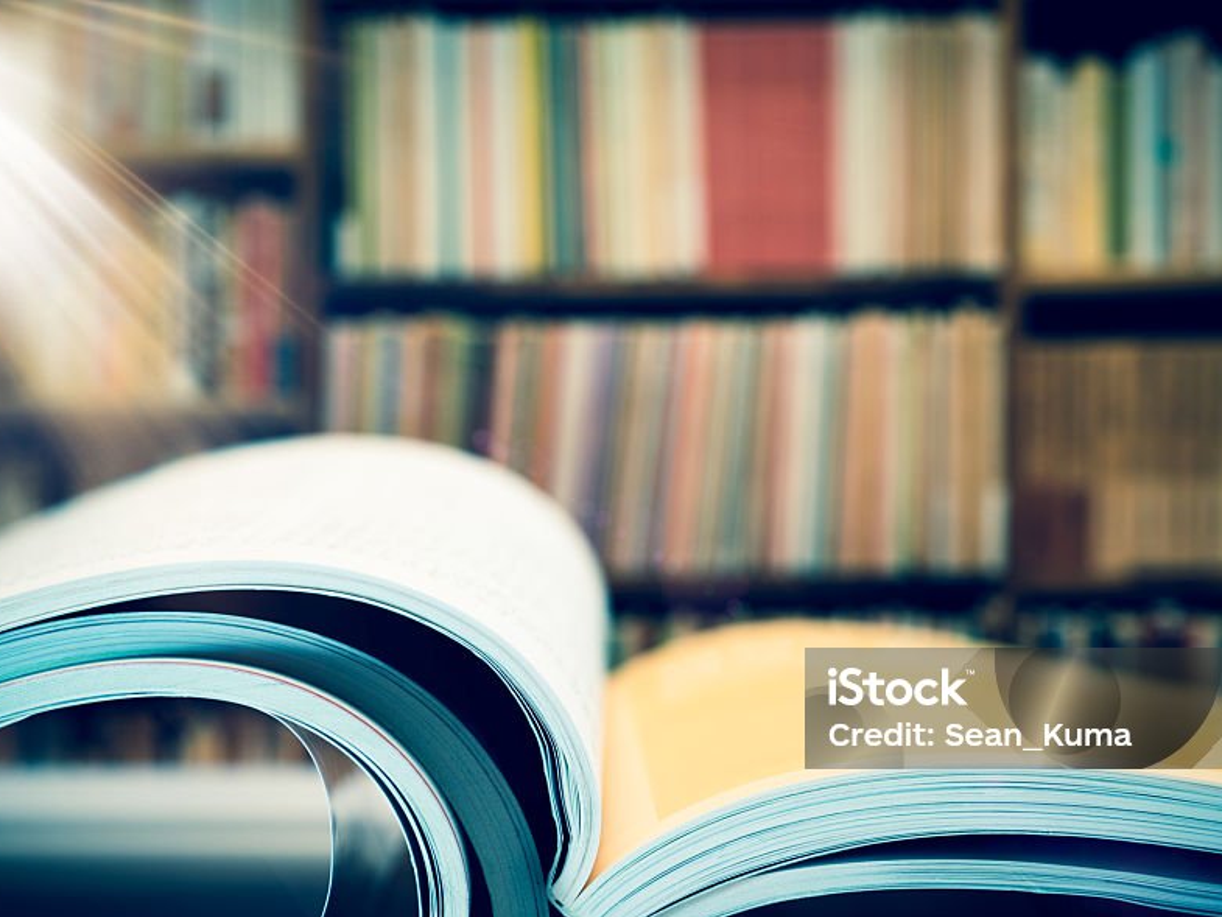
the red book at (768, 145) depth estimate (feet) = 4.4
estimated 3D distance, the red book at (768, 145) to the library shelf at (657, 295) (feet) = 0.6
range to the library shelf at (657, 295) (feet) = 4.5
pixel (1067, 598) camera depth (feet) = 4.5
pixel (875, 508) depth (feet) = 4.4
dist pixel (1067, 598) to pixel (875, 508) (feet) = 0.7
